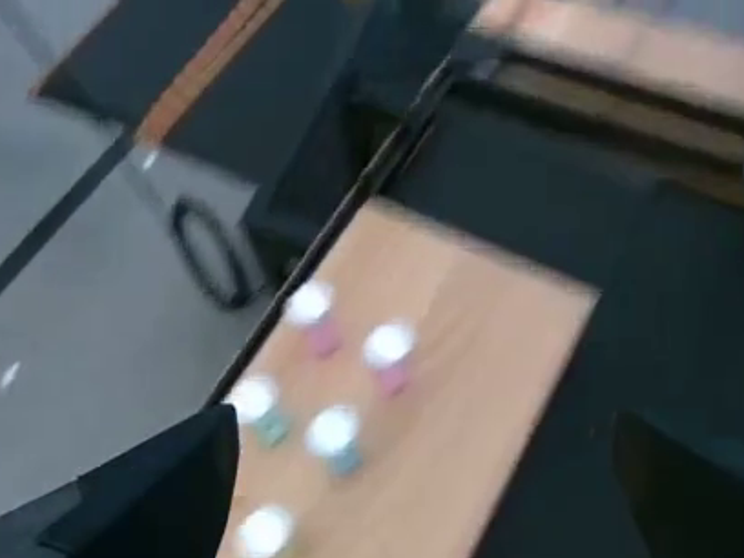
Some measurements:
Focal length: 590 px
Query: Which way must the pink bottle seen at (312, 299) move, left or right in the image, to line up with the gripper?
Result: Right
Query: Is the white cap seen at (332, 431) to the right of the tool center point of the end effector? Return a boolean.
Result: False
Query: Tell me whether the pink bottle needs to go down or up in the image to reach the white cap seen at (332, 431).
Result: Down
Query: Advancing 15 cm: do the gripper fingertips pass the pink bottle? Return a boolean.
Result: False
